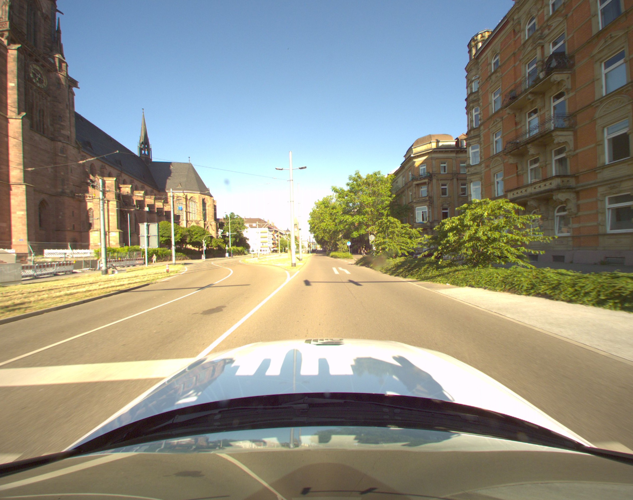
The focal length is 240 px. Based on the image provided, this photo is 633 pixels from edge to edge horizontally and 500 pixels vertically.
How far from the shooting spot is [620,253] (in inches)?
480

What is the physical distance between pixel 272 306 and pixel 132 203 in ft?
207

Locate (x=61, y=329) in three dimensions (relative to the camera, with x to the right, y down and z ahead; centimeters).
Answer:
(-592, 182, 540)

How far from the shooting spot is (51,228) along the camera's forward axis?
38220 millimetres

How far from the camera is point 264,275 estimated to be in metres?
15.1

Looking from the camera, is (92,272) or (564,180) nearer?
(564,180)

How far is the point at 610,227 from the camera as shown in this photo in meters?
13.0

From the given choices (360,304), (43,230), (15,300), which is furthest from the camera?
(43,230)

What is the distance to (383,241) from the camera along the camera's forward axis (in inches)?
672

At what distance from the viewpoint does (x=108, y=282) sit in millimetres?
15429

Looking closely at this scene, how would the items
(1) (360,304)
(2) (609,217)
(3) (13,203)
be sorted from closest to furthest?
(1) (360,304) < (2) (609,217) < (3) (13,203)

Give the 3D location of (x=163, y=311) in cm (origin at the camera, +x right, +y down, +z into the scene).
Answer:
(-443, 174, 667)

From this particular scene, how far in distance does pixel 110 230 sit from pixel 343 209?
4342 cm

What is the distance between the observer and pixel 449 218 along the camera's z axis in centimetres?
966

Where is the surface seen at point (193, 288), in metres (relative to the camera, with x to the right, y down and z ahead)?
(-5.96, 1.84, 11.05)

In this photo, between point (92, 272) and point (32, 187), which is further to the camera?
point (32, 187)

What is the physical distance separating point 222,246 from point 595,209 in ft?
237

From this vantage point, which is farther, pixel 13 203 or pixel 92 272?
pixel 13 203

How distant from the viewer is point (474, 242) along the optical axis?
31.4 ft

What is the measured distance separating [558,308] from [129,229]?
6258 cm

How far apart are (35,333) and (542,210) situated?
975 inches

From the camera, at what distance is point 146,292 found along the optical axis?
10496 millimetres

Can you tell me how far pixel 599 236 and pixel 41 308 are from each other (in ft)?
83.7
